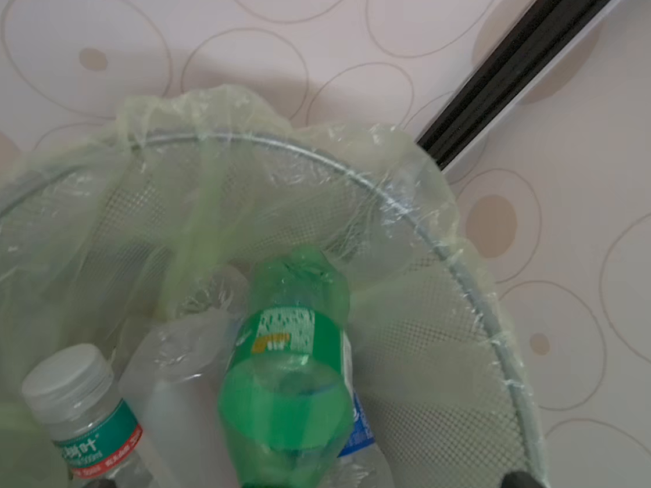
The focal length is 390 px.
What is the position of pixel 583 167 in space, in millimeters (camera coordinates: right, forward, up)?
(202, 321, 55)

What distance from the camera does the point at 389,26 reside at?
31.5cm

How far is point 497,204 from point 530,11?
5.81 inches

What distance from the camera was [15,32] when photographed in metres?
0.251

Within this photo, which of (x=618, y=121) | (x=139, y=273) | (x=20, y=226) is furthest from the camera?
(x=618, y=121)

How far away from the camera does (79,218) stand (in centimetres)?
16.3

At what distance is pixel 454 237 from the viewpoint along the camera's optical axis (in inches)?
8.75

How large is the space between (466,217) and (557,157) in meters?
0.102

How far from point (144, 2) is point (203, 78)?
6.6 centimetres

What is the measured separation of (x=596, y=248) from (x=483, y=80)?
0.164m

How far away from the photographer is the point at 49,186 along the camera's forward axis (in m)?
0.146

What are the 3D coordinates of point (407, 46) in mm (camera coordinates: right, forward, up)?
(66, 335, 150)

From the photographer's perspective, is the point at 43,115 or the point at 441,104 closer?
the point at 43,115

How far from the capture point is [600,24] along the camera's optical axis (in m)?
0.314

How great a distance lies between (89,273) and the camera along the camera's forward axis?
0.196m

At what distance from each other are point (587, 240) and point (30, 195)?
359 millimetres

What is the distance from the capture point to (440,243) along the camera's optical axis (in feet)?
0.738

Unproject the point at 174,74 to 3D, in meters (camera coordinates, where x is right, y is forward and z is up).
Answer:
(-0.117, 0.304, 0.121)

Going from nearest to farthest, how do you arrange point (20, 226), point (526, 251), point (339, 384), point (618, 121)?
point (20, 226), point (339, 384), point (618, 121), point (526, 251)

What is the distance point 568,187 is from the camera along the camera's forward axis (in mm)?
330

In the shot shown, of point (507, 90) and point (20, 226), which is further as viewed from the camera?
point (507, 90)

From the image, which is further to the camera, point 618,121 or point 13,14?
point 618,121

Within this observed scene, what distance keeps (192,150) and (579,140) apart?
29.9 cm
